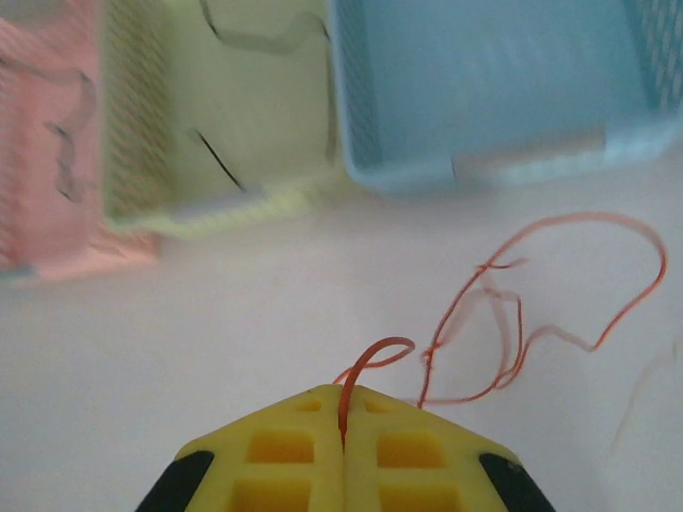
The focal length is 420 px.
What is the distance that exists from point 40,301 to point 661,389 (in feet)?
1.86

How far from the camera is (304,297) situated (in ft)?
1.16

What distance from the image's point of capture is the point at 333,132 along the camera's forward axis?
0.36m

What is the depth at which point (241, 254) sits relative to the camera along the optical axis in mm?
380

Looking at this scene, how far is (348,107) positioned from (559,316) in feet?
0.67

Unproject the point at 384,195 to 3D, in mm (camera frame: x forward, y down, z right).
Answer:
(335, -48, 36)

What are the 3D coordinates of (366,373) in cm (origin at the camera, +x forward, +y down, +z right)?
(32.6, 9.2, 2.1)

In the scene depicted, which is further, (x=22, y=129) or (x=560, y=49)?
(x=22, y=129)

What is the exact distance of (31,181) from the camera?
48.4 centimetres

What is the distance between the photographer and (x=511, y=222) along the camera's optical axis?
0.31 meters

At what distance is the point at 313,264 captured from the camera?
35.6cm

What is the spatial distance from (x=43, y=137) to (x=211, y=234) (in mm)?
275

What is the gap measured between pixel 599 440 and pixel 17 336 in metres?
0.56

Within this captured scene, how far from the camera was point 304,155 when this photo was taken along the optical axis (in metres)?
0.37

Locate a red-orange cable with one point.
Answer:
(390, 342)

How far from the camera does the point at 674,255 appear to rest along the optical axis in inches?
10.71

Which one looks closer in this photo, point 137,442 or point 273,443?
point 273,443

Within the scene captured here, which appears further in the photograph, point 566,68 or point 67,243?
point 67,243
